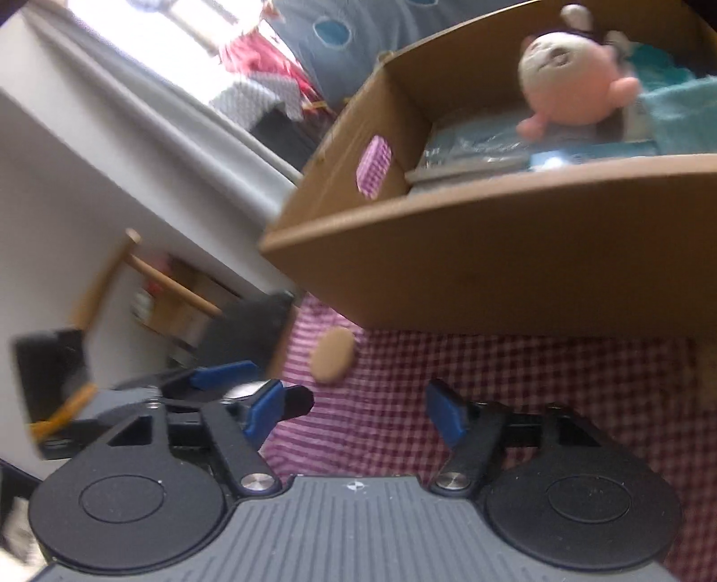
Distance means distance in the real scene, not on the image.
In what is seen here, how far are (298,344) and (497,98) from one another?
30.9 cm

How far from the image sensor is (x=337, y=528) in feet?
0.154

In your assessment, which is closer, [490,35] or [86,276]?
[490,35]

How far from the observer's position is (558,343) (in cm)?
16.0

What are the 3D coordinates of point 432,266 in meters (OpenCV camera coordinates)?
(0.033, -0.017, 0.141)

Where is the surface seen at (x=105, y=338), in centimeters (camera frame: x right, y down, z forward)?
(-111.6, 14.6, 118.5)

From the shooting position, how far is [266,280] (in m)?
1.188

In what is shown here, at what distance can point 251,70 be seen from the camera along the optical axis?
1.491 metres

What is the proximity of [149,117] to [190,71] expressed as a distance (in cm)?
109.7

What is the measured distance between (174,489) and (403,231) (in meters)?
0.111

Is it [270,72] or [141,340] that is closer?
[141,340]

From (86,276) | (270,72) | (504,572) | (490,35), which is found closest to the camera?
(504,572)

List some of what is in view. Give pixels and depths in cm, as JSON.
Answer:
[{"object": "box", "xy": [515, 268], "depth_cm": 12.0}, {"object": "plush", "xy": [569, 85], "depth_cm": 15.4}]

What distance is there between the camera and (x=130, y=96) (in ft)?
2.384

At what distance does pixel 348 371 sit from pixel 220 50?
2187 millimetres

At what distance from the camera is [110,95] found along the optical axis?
2.270 feet

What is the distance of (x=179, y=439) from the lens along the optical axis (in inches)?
3.17

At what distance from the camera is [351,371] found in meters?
0.246
